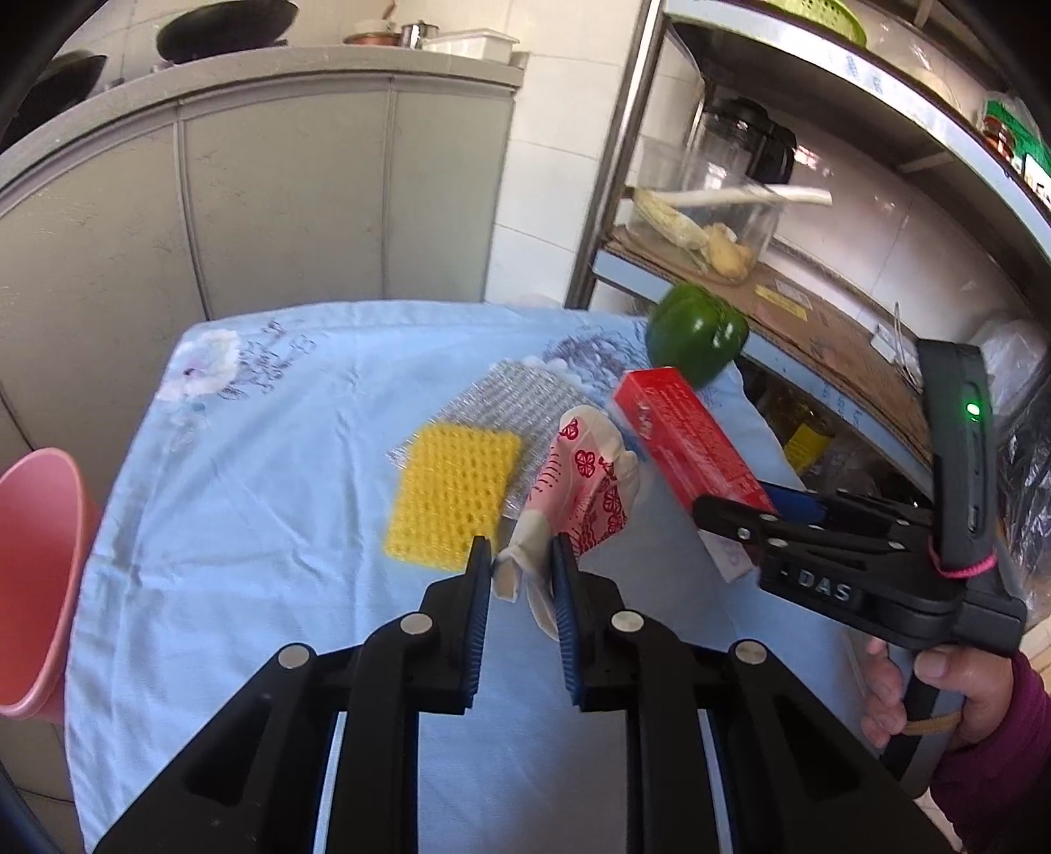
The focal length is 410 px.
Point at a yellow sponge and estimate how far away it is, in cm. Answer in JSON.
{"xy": [450, 500], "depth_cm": 19.8}
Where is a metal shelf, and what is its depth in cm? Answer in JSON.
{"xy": [822, 329], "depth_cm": 45.1}
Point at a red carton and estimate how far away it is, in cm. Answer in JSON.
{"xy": [684, 427], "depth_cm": 22.0}
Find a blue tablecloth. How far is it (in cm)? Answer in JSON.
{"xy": [263, 526], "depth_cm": 18.5}
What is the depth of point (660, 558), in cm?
21.9
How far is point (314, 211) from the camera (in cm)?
55.2
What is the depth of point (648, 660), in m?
0.07
